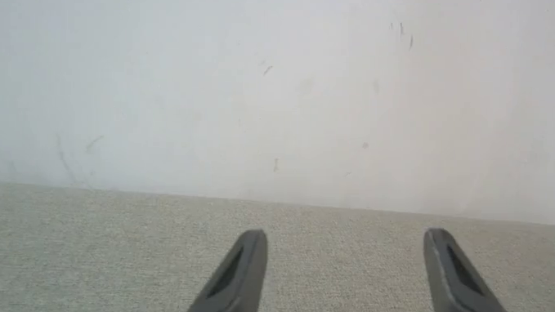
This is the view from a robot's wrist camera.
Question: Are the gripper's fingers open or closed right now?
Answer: Open

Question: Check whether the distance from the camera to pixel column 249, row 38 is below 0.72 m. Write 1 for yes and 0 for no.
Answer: 1

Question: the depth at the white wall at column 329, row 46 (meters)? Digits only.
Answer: 0.562

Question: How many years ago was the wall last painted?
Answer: Can't tell from the photo

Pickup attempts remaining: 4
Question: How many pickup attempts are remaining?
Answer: 4 attempts

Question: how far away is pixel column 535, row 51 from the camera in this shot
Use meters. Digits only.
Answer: 0.575

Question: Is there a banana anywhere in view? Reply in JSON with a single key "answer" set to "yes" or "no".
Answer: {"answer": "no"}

